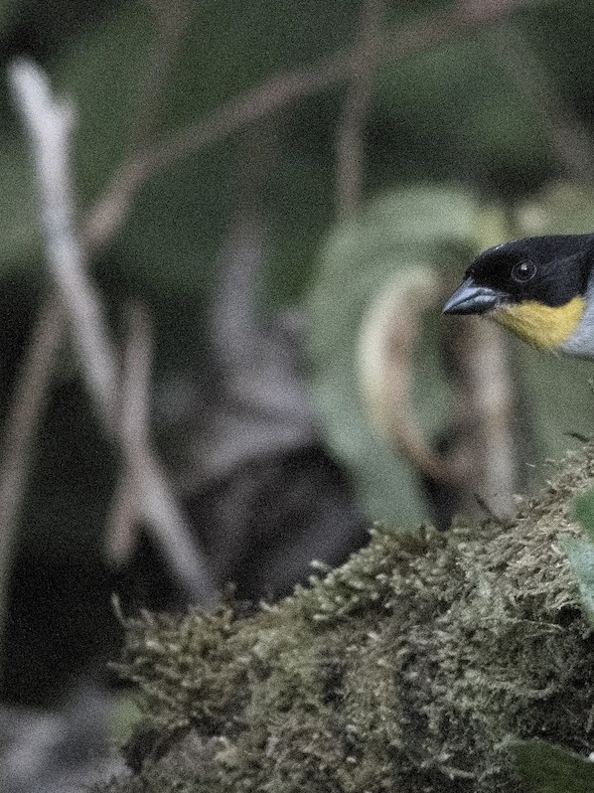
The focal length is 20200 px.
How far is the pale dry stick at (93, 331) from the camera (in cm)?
505.2
